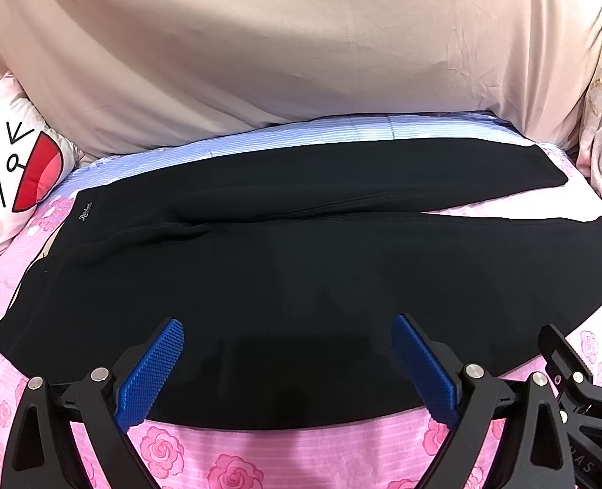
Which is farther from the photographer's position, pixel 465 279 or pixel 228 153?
pixel 228 153

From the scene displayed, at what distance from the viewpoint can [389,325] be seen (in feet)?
0.590

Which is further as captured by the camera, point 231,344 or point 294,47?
point 294,47

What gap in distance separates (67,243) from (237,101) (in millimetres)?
346

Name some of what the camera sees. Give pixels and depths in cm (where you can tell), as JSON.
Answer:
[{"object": "black pants", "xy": [287, 270], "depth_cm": 22.1}, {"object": "cartoon cushion", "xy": [5, 174]}, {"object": "small pale logo", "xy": [85, 211], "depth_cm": 31.8}]

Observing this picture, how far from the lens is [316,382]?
156 millimetres

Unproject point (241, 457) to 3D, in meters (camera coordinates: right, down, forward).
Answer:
(-0.035, 0.133, 0.123)

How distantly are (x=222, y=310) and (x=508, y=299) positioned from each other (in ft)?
0.800

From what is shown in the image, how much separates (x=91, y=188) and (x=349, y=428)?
50.6 centimetres

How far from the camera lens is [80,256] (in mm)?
236

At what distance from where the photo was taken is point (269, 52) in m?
0.290

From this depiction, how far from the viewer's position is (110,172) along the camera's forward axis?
1.398ft

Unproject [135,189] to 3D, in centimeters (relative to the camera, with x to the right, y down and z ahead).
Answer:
(-24.2, -8.0, 33.2)

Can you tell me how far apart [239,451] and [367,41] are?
0.447m

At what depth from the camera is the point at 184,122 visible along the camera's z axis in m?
0.412

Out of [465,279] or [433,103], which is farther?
[433,103]

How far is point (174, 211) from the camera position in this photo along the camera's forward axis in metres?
0.246

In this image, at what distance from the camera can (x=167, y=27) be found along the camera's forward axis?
0.239 meters
